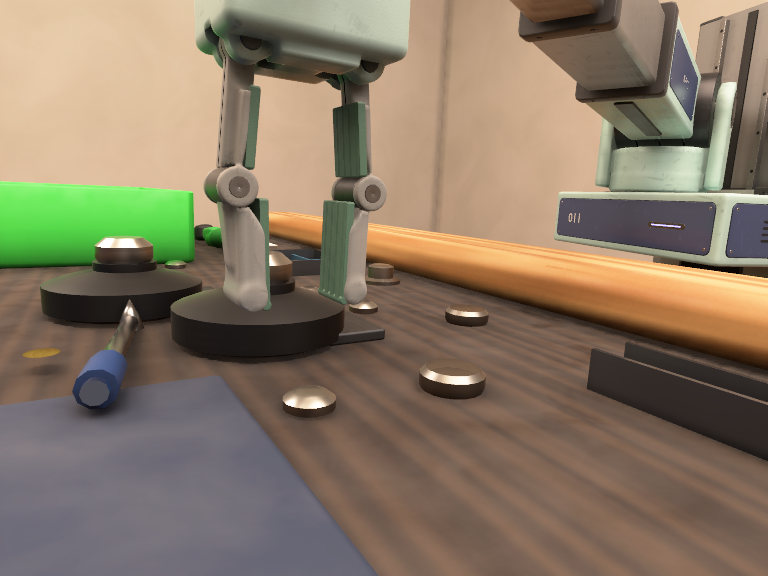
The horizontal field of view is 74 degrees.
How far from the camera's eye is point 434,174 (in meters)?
2.55

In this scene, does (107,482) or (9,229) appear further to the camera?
(9,229)

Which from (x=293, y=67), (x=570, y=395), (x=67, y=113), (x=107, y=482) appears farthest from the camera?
(x=67, y=113)

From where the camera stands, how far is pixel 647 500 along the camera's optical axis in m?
0.17

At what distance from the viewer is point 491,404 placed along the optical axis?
24.4 cm

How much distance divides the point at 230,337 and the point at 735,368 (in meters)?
0.30

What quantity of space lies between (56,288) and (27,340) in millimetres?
51

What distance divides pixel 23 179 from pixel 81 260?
4.721 feet

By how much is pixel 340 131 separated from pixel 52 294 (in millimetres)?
249

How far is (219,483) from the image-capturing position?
154 mm

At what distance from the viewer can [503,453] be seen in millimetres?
197

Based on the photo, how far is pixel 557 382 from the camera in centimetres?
27.8

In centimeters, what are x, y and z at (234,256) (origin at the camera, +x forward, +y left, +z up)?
(19.7, 5.8, 1.2)

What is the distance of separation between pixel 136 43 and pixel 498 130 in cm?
142.4

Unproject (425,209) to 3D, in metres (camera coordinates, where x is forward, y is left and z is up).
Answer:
(2.555, -0.207, 0.392)

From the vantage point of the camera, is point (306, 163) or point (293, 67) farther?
point (306, 163)

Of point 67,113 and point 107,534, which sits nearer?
point 107,534

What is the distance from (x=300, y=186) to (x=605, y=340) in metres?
1.96

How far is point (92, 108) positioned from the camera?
1.76m

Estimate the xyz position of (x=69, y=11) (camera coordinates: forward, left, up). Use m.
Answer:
(1.681, 1.033, 0.908)

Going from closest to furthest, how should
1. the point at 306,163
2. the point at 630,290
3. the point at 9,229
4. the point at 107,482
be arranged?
the point at 107,482 < the point at 630,290 < the point at 9,229 < the point at 306,163

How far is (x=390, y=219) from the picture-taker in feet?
8.07

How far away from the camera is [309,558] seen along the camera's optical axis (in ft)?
0.41
